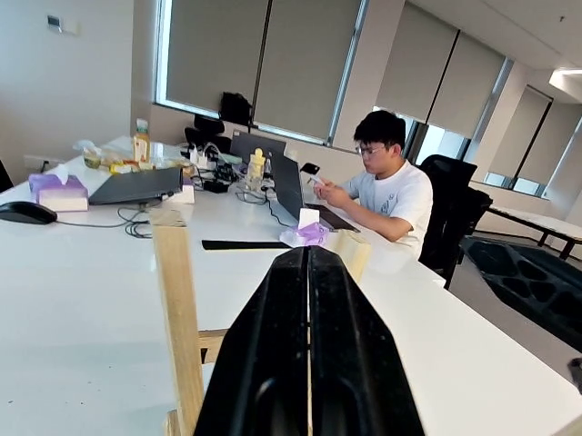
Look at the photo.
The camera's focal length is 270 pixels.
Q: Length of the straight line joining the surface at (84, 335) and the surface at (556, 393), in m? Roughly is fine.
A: Approx. 0.74m.
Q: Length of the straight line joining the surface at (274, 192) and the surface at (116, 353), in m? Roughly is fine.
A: Approx. 1.04m.
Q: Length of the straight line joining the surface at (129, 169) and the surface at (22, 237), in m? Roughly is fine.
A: Approx. 0.54m.
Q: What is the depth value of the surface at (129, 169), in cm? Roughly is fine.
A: Approx. 99cm.
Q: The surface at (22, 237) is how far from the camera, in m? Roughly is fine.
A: Approx. 0.51m.
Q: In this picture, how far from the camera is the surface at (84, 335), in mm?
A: Approx. 352mm.
